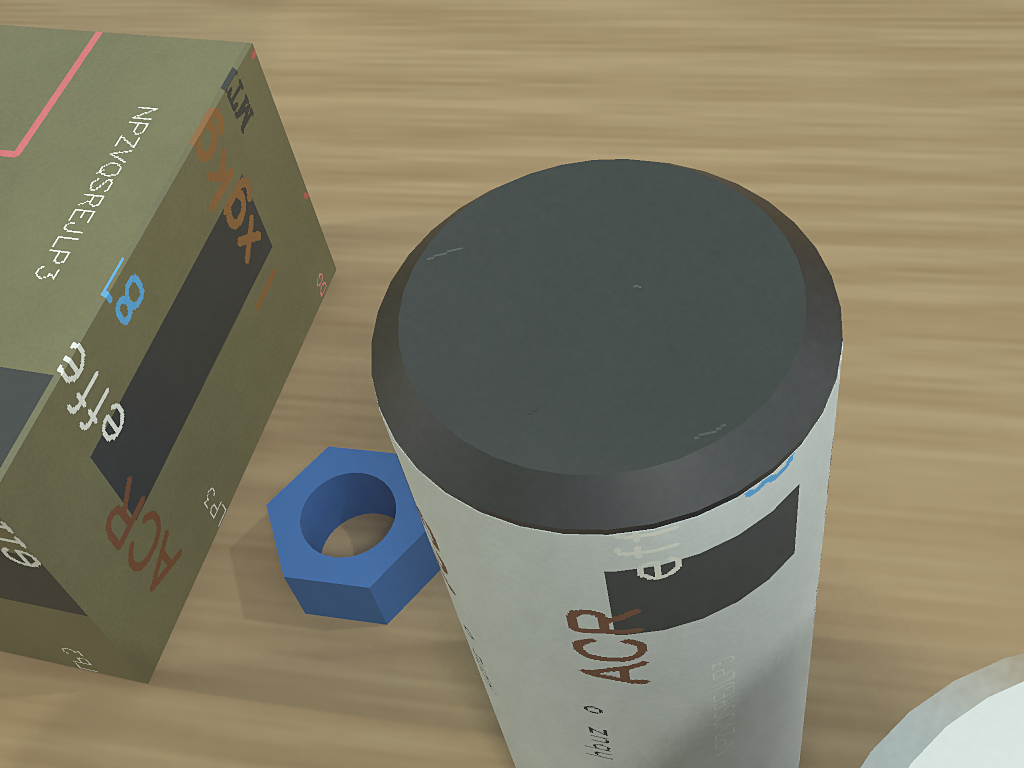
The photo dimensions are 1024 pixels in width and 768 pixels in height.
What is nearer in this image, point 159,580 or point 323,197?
point 159,580

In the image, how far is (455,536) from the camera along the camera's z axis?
14.6cm

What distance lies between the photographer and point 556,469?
0.429 ft

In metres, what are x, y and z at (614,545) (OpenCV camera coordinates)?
(0.010, 0.017, 0.133)

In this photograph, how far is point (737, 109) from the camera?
35.2 cm

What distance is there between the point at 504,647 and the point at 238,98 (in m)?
0.16

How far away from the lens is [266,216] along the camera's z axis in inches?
11.59

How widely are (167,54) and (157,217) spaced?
0.05m

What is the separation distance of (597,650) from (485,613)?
0.049ft

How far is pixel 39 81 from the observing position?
279 mm

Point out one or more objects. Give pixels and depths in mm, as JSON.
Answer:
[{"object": "nut", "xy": [334, 503], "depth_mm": 284}]

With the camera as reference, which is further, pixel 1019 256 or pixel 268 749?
pixel 1019 256

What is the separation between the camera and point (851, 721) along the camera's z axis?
247mm

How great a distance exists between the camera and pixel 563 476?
13.0 cm

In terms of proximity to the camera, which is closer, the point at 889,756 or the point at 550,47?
the point at 889,756

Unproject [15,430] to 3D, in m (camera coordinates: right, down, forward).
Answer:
(-0.085, 0.008, 0.221)

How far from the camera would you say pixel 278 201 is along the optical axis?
0.30m

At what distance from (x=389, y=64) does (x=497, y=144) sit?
5.1cm
